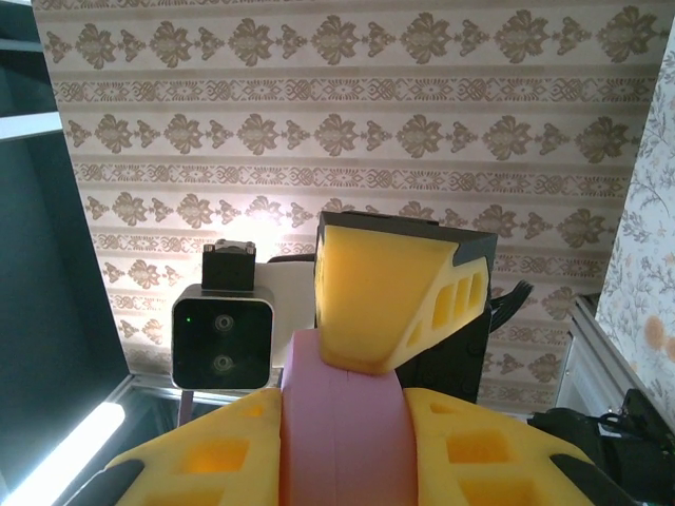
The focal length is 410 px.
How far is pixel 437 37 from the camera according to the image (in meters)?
0.601

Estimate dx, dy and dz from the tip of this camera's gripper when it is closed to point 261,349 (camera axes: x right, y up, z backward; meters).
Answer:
(-0.035, -0.005, -0.081)

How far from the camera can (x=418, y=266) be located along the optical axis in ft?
0.305

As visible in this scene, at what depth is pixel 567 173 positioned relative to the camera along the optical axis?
0.642 m

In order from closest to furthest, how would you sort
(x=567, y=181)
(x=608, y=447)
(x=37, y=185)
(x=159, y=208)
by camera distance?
(x=608, y=447) → (x=567, y=181) → (x=159, y=208) → (x=37, y=185)

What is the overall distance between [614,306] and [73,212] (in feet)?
10.330

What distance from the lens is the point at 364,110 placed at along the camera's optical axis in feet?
2.157

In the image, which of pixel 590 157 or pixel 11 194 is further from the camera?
pixel 11 194

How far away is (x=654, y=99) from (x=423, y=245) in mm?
596

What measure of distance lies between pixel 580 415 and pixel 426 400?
0.477 m

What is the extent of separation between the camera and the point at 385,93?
0.643m

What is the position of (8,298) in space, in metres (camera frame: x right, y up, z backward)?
(-2.053, -0.286, -2.519)

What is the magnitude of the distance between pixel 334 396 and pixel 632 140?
0.714 m

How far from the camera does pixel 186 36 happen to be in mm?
656

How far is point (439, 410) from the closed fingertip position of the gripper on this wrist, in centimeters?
2.3

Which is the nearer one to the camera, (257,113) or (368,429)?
(368,429)

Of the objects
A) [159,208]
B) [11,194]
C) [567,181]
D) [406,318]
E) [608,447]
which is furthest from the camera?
[11,194]

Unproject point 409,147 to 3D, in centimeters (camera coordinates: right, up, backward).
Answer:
(11.2, 17.2, -66.9)

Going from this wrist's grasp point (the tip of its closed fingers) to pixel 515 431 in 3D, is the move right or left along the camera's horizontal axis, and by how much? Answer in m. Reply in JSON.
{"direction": "right", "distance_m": 0.029}

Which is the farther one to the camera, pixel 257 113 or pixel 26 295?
pixel 26 295

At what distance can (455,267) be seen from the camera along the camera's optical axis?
9.9cm

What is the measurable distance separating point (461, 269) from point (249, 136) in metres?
0.660

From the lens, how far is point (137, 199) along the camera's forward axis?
0.783 metres

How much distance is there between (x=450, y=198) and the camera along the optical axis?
0.690 m

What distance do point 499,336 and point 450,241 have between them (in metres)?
0.746

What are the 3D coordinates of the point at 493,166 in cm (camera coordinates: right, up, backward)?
(24.4, 13.9, -65.8)

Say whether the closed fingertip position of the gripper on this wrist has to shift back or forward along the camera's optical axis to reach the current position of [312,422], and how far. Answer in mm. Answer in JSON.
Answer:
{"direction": "back", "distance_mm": 21}
